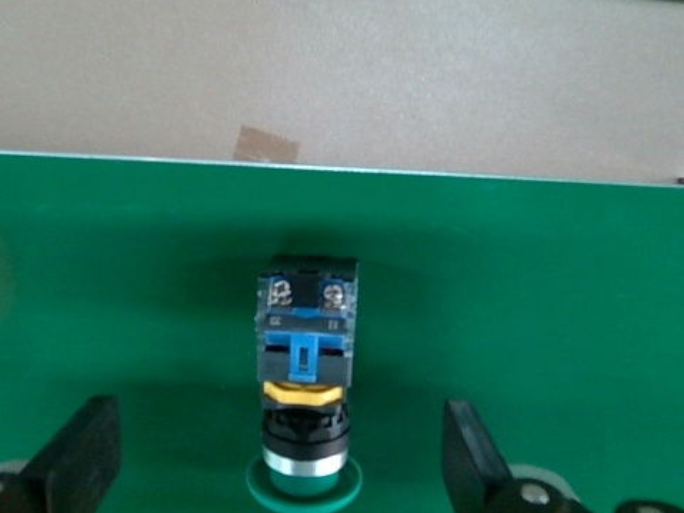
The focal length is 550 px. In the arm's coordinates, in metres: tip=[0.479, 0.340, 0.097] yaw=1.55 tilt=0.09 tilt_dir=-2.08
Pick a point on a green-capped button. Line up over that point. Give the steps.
Green-capped button: pixel (304, 382)
Where the gripper would land: (285, 413)
Gap right in the picture ≈ 0.006 m
Gap up in the picture ≈ 0.011 m
Picture right, in the arm's axes = (cos(yaw), sin(yaw)) = (cos(1.55), sin(1.55)) = (0.021, 1.000)
Picture up, in the arm's axes = (-sin(yaw), cos(yaw)) = (-1.000, 0.021)
Move = gap right × picture right + gap up × picture up = 0.006 × (0.021, 1.000) + 0.011 × (-1.000, 0.021) = (-0.011, 0.006) m
Target = tip + move = (0.479, 0.340) + (-0.011, 0.006) = (0.468, 0.346) m
Length of the move = √((-0.011)² + 0.006²) = 0.013 m
Lined up already (within 0.02 m)? 0.013 < 0.02, so yes
